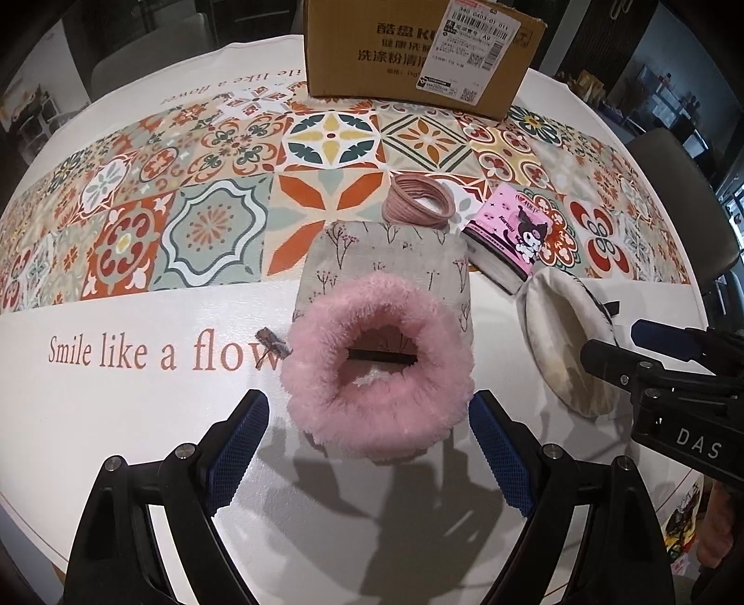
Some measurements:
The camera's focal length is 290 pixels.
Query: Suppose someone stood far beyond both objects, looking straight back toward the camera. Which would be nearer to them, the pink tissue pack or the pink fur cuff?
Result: the pink tissue pack
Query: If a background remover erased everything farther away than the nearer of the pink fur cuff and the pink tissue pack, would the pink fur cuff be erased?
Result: no
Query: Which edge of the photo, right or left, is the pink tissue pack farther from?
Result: left
